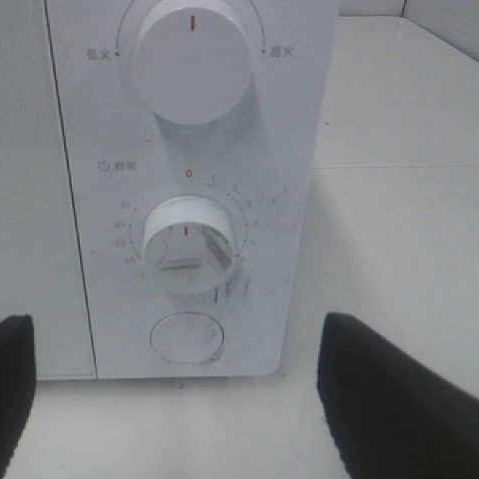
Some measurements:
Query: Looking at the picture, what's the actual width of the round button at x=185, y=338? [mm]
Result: about 35 millimeters
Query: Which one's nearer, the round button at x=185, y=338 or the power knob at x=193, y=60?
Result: the power knob
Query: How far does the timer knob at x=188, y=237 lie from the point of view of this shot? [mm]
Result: about 188 millimeters
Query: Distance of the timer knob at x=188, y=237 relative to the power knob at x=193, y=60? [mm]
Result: about 66 millimeters
